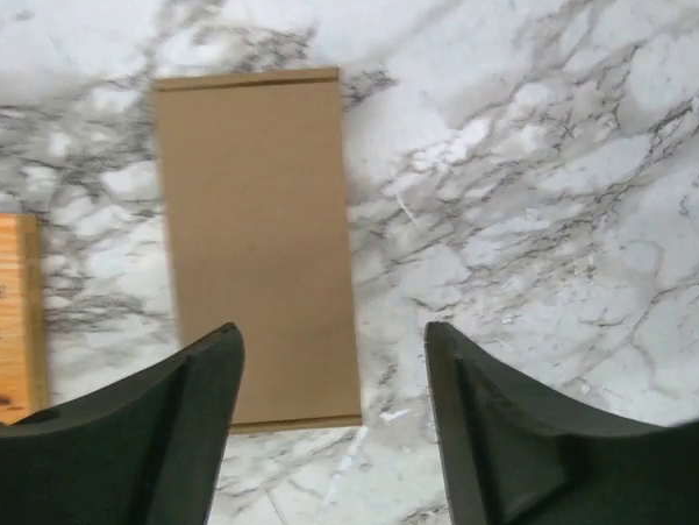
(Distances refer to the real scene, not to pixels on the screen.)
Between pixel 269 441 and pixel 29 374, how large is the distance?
148 millimetres

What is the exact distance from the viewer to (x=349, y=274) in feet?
0.764

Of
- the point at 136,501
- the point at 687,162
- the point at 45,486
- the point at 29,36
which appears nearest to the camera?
the point at 45,486

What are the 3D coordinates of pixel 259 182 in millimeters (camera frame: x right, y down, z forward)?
(-44, -39, 226)

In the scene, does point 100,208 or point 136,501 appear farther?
point 100,208

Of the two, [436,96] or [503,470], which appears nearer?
[503,470]

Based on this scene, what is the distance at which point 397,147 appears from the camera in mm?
278

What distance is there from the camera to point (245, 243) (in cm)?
22.9

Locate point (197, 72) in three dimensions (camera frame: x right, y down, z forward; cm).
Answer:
(-8.9, -11.1, 26.9)

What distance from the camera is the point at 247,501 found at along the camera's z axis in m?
0.297

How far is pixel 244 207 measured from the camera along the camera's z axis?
0.227 meters

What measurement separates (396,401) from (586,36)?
0.254m

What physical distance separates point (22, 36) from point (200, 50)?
0.100 meters

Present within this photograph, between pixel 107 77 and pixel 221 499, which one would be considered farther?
pixel 221 499

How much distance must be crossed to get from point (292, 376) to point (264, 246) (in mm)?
69

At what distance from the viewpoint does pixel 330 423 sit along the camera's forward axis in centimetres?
23.9

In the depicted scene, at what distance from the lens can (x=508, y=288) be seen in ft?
0.949

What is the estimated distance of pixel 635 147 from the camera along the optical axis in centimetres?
28.3

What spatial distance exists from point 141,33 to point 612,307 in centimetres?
33.5

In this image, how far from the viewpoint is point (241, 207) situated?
0.746 ft

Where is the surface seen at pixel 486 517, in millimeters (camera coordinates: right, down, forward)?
(26, 48, 83)

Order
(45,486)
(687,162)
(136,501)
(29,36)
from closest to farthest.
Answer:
(45,486), (136,501), (29,36), (687,162)

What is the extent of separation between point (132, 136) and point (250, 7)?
0.102 meters
